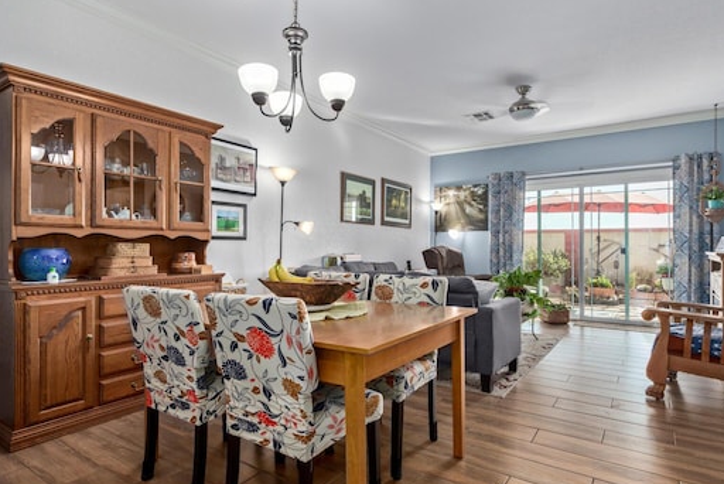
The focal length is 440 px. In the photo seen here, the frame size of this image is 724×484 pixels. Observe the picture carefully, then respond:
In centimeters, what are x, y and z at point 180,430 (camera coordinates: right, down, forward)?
(-108, 112, 262)

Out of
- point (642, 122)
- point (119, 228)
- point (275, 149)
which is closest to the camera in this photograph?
point (119, 228)

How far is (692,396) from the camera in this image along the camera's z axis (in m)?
3.14

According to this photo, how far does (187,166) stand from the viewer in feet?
10.8

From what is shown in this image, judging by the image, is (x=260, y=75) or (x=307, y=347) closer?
(x=307, y=347)

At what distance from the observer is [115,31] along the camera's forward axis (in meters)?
3.16

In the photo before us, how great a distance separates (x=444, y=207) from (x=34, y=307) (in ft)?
19.9

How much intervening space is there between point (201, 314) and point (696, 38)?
4221mm

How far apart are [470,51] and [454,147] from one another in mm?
3553

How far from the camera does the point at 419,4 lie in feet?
9.88

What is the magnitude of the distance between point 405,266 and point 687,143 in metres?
4.05

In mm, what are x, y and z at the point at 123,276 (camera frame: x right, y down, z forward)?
(-1516, 220, 2811)

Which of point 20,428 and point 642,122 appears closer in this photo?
point 20,428

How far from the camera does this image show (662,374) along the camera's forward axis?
3072 millimetres

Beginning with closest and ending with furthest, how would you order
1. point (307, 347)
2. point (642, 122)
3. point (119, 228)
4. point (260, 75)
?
point (307, 347), point (260, 75), point (119, 228), point (642, 122)

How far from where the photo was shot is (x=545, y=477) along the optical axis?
2.06 metres

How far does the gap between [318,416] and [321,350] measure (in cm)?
24

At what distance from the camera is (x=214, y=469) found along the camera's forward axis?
2.17 m

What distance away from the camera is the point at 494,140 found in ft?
22.3

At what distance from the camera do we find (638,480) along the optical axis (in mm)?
2033

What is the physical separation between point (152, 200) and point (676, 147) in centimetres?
611

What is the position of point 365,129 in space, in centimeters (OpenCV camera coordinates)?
(5, -151, 586)

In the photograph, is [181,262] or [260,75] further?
[181,262]
